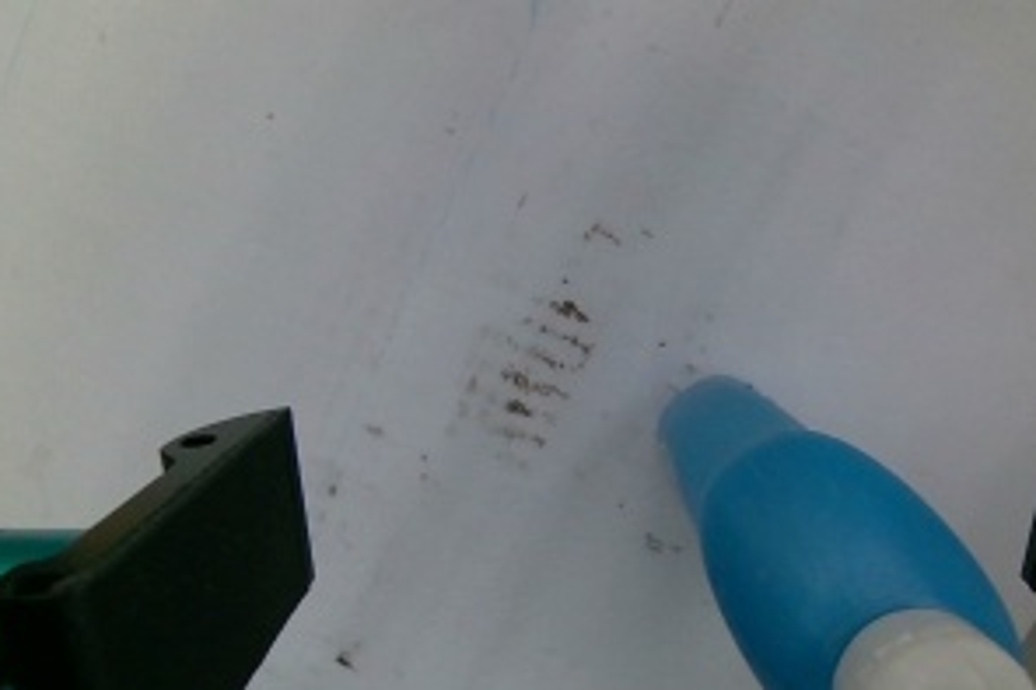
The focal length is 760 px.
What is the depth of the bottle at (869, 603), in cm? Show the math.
Real size ≈ 5.0 cm
Opposite edges: (758, 678), (959, 544)
Size in the image = √((959 − 758)² + (678 − 544)²) = 242 px
Depth = focal length × real size / size in the image = 760 × 5.0 / 242 = 15.7 cm
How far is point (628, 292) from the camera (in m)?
0.308
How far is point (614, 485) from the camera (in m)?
0.320
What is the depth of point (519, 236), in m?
0.305
